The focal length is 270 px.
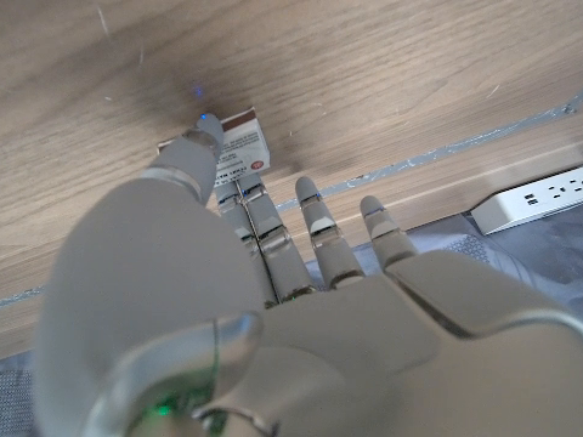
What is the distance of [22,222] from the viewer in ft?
0.492

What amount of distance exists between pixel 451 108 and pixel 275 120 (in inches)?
4.93

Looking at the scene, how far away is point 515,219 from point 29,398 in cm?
88.2

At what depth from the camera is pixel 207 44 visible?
0.100m

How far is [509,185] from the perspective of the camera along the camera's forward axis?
0.438 meters

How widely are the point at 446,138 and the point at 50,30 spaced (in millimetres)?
252

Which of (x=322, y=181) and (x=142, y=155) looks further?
(x=322, y=181)

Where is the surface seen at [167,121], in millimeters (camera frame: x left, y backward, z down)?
(60, -123, -42)

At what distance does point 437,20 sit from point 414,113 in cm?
6.2

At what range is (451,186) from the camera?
1.159ft

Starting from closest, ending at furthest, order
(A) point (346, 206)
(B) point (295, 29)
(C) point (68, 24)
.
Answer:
(C) point (68, 24), (B) point (295, 29), (A) point (346, 206)

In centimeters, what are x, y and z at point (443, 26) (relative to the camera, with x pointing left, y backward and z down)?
(-6.7, -13.2, -7.9)

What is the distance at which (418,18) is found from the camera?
124 millimetres

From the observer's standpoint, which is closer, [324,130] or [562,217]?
[324,130]

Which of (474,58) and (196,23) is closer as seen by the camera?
(196,23)

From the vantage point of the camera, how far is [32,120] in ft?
0.326

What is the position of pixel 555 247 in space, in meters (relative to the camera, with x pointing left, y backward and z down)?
(-0.405, -0.468, 0.042)

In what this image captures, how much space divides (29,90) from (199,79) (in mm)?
62

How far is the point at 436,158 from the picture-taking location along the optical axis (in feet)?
0.855

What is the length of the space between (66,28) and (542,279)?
1.900ft

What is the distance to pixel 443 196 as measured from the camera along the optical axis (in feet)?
1.239

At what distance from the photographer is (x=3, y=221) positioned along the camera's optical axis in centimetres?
14.3

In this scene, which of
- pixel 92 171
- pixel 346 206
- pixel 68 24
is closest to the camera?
pixel 68 24
